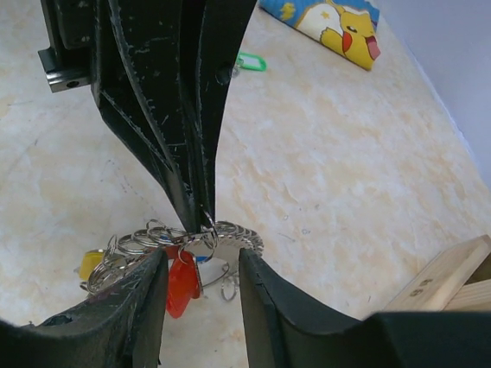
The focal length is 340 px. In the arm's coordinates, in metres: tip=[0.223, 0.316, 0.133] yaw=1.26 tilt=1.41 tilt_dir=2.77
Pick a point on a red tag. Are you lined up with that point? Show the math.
Red tag: at (182, 276)
Going straight down, the gripper lands at: (187, 272)
Offset right in the image ≈ -0.002 m
Offset up in the image ≈ -0.001 m
Image right, in the arm's axes = (cos(yaw), sin(yaw)) = (cos(1.26), sin(1.26)) = (0.306, 0.952)
Image up, in the arm's axes = (-sin(yaw), cos(yaw)) = (-0.952, 0.306)
Move = offset right · image right + offset up · image up = -0.002 · (0.306, 0.952) + (-0.001) · (-0.952, 0.306) = (0.000, -0.002) m
New position = tip + move = (0.223, 0.316) + (0.000, -0.002) = (0.223, 0.314) m
Distance to move = √(0.000² + (-0.002)²) = 0.002 m
Lined up (within 0.02 m)? 0.002 < 0.02, so yes
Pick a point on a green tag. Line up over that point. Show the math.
Green tag: at (251, 62)
Going straight down, the gripper lands at: (187, 272)
Offset right in the image ≈ 0.101 m
Offset up in the image ≈ 0.317 m
Image right, in the arm's axes = (cos(yaw), sin(yaw)) = (cos(1.26), sin(1.26)) = (0.306, 0.952)
Image up, in the arm's axes = (-sin(yaw), cos(yaw)) = (-0.952, 0.306)
Move = offset right · image right + offset up · image up = 0.101 · (0.306, 0.952) + 0.317 · (-0.952, 0.306) = (-0.271, 0.193) m
New position = tip + move = (0.223, 0.316) + (-0.271, 0.193) = (-0.048, 0.509) m
Distance to move = √((-0.271)² + 0.193²) = 0.333 m
Lined up to begin with (within 0.02 m)? 0.333 ≥ 0.02, so no
